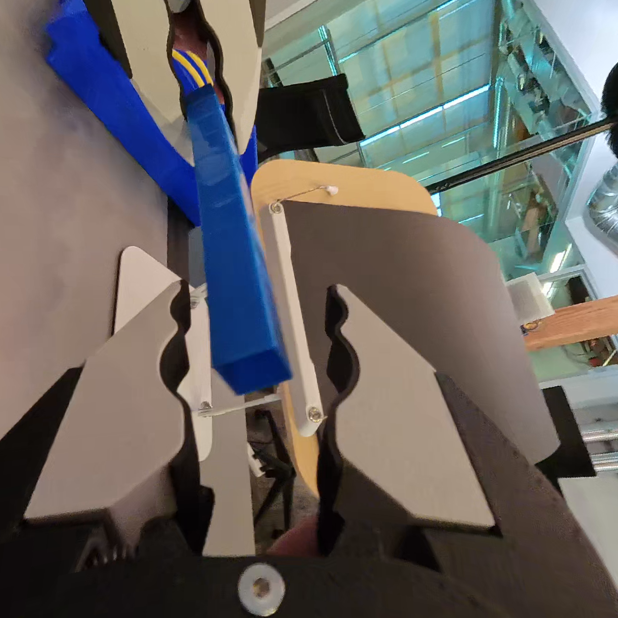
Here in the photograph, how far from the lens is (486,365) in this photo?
1.501 ft

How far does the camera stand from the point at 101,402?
76 mm

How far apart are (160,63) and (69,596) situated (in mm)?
240

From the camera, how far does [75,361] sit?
304mm

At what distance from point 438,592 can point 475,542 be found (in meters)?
0.014

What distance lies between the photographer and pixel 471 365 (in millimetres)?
437

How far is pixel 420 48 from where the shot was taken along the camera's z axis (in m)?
5.370

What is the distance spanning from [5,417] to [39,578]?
0.850 ft

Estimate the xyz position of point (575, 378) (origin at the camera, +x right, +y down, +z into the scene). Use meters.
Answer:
(2.183, 0.608, 3.580)

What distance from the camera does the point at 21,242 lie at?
0.286 m

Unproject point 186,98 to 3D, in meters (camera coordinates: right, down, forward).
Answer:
(-0.077, -0.127, 0.231)

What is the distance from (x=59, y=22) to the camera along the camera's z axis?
343mm

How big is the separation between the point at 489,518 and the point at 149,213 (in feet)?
1.624

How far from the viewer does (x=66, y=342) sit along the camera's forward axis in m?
0.300

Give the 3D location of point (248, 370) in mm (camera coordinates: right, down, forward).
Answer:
(-19, 18, 109)

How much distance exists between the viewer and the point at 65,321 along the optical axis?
12.03 inches

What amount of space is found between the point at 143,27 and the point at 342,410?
0.225m
